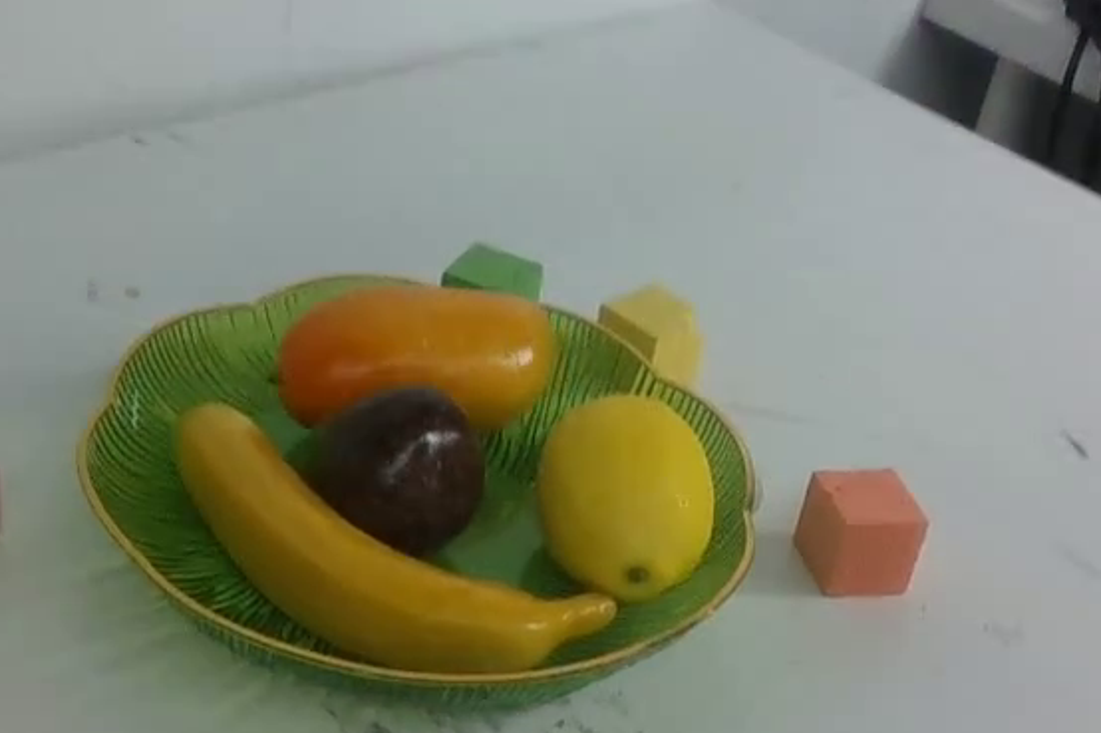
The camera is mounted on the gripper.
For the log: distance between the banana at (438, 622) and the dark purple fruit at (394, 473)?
Roughly 6 cm.
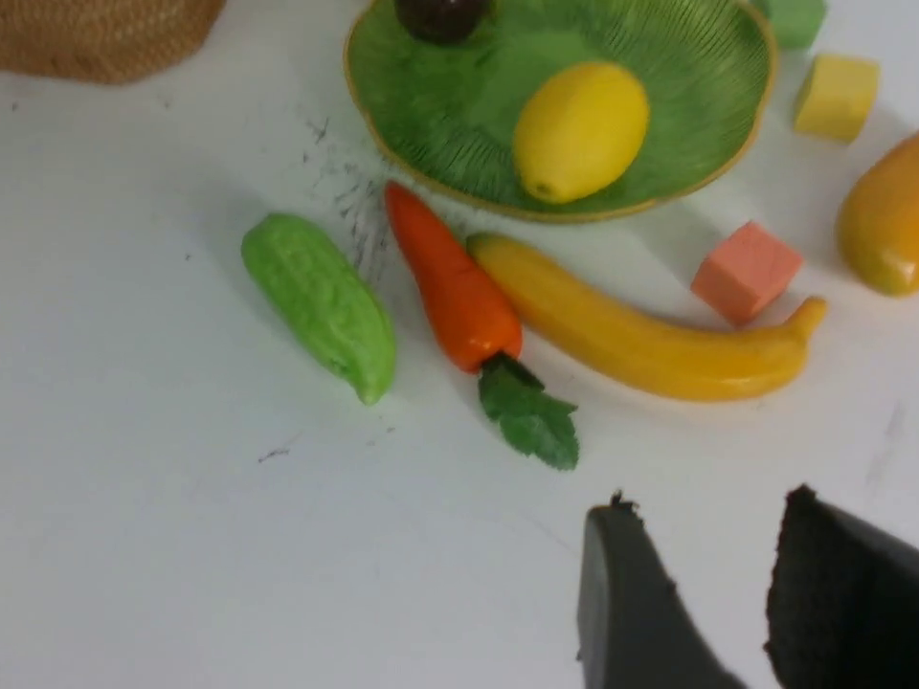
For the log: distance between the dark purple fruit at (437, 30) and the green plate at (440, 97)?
Roughly 4 cm.
